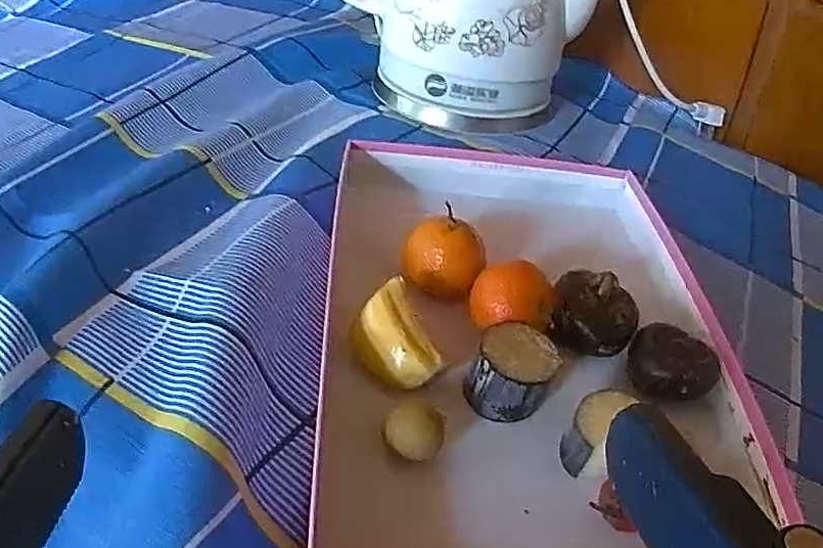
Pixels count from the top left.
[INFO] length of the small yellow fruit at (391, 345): 1.6 inches
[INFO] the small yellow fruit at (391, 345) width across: 1.1 inches
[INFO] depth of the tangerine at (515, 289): 10.5 inches
